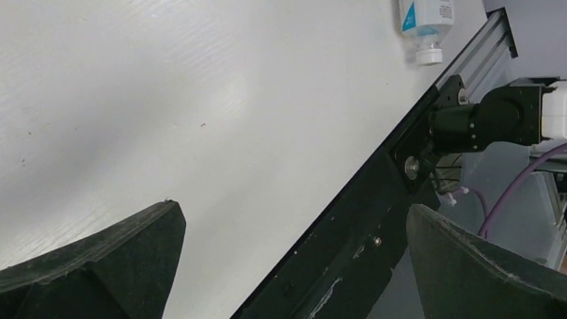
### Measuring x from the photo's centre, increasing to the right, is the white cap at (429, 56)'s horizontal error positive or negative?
positive

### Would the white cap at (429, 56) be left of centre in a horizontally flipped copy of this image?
yes

